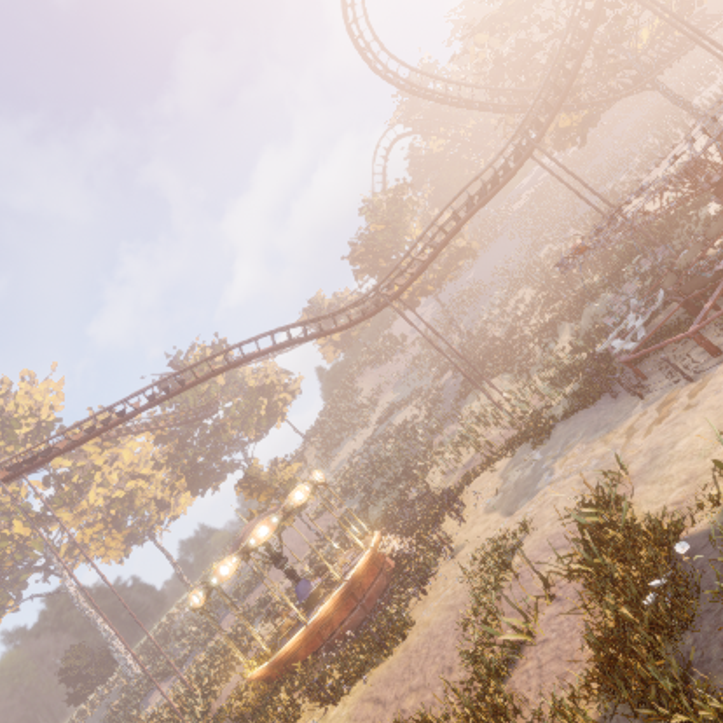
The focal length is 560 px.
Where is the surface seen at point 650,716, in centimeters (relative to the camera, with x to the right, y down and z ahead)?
(329, 406, 714)

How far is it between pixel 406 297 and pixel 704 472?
41799mm

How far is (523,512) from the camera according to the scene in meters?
17.0

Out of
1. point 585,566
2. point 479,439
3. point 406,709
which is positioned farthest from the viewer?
point 479,439

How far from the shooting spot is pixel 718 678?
22.8 feet

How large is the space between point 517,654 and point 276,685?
14769 millimetres

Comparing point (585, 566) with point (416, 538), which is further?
point (416, 538)

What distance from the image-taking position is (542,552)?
13.5 meters

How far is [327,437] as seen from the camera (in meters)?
67.4

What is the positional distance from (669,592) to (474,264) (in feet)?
230

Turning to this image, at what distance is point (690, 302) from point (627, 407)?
17.7ft

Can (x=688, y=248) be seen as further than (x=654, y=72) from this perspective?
No

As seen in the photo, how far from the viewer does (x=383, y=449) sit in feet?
160

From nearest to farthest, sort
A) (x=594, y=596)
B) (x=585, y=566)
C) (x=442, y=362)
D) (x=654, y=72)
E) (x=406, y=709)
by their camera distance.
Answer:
(x=594, y=596) → (x=585, y=566) → (x=406, y=709) → (x=654, y=72) → (x=442, y=362)

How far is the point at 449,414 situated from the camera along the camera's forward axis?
4030 cm

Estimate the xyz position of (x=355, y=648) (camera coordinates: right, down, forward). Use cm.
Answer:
(-30, 905, 1860)

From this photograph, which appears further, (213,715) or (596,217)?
(596,217)

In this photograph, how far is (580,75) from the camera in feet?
114

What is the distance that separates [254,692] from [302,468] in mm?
46539

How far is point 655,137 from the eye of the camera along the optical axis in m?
52.7

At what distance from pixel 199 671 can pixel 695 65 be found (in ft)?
247

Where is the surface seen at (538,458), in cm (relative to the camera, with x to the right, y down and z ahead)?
(601, 324, 2024)

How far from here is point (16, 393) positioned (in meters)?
55.5
